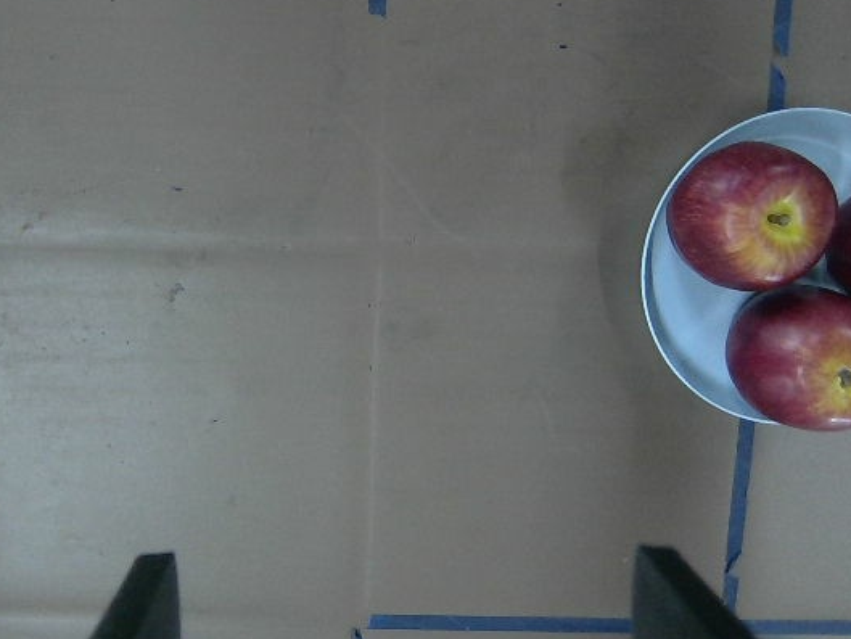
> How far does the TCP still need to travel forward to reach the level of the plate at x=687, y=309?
Approx. 28.8 cm.
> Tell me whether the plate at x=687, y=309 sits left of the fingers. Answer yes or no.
No
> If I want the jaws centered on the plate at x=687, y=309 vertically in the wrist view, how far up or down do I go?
Nudge it 2.3 cm up.
